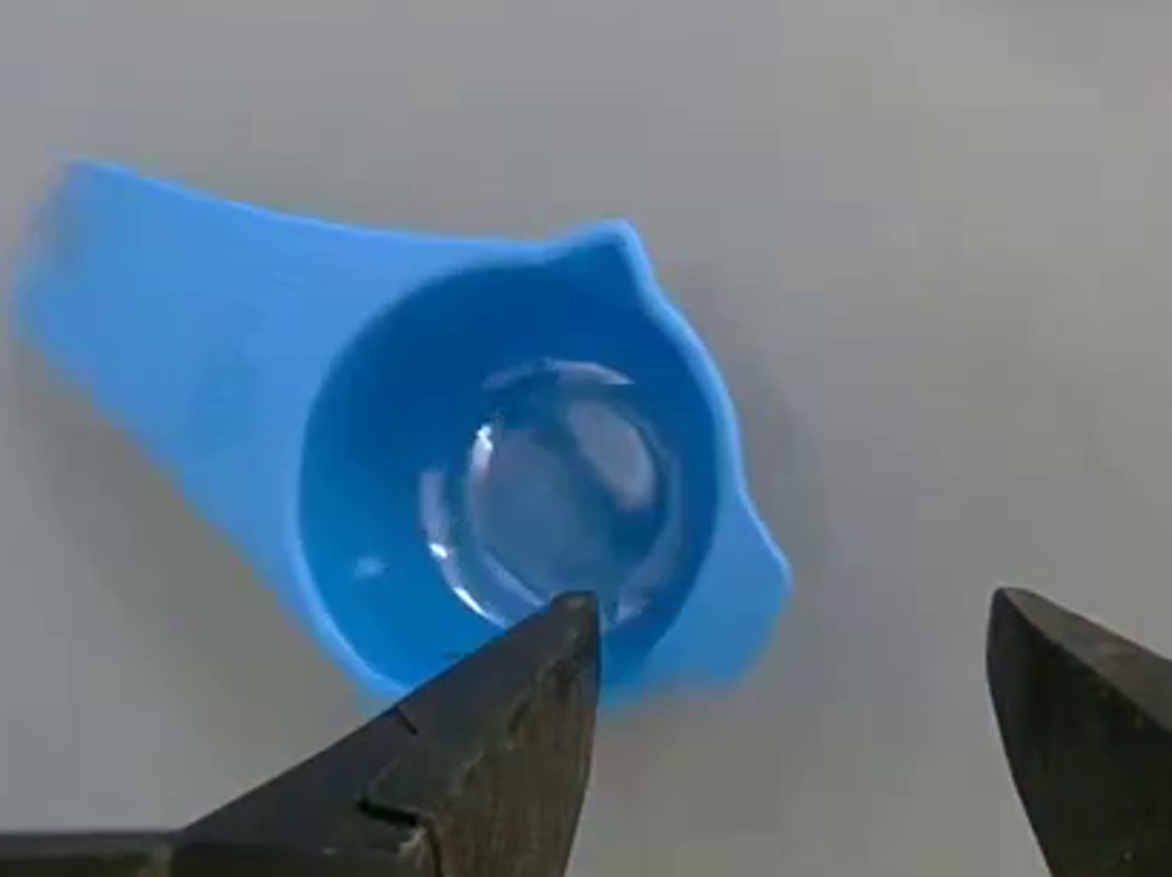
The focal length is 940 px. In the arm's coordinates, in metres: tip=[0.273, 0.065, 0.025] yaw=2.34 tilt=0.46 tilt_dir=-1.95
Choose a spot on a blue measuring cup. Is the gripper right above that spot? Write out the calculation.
Blue measuring cup: at (500, 488)
Spot straight below the gripper: (837, 627)
Offset right in the picture ≈ -0.052 m
Offset up in the picture ≈ 0.021 m
Picture right, in the arm's axes = (cos(yaw), sin(yaw)) = (cos(2.34), sin(2.34)) = (-0.696, 0.718)
Picture up, in the arm's axes = (-sin(yaw), cos(yaw)) = (-0.718, -0.696)
Move = offset right × picture right + offset up × picture up = -0.052 × (-0.696, 0.718) + 0.021 × (-0.718, -0.696) = (0.021, -0.052) m
New position = tip + move = (0.273, 0.065) + (0.021, -0.052) = (0.294, 0.013) m
Distance to move = √(0.021² + (-0.052)²) = 0.056 m
Lined up (within 0.02 m)? 0.056 ≥ 0.02, so no
